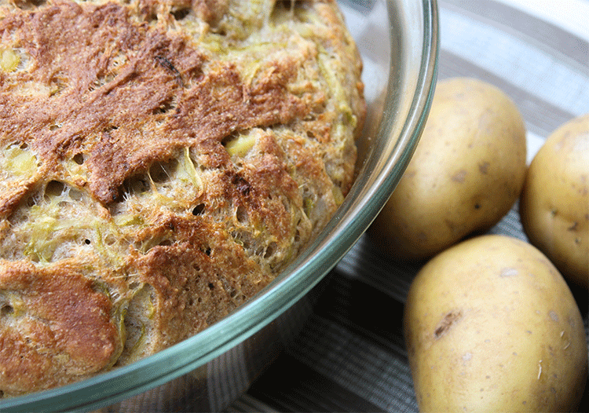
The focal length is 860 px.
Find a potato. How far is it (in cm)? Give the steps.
Position in the image: (455, 171)
Edge pixels: (402, 259), (504, 94)
Span in pixels = sqrt((504 - 402)^2 + (259 - 94)^2) = 194 px
True span ≈ 7.8 cm
Distance = focal length * true span / span in pixels = 860 * 7.8 / 194 = 34.6 cm
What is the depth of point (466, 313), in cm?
31.3
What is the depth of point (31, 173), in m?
0.27
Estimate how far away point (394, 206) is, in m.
0.34
